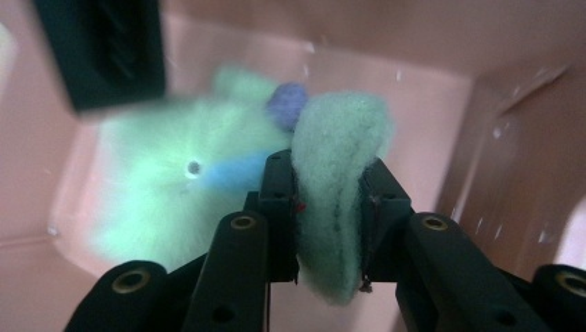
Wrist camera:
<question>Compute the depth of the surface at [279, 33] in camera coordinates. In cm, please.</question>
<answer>16.6 centimeters</answer>
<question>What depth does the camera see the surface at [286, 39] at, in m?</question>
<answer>0.167 meters</answer>
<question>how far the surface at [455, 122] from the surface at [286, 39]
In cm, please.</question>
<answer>9.8 centimeters</answer>
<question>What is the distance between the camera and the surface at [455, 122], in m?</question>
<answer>0.140 meters</answer>
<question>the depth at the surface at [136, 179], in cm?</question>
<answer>18.6 centimeters</answer>
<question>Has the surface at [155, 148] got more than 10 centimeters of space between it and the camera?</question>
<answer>yes</answer>
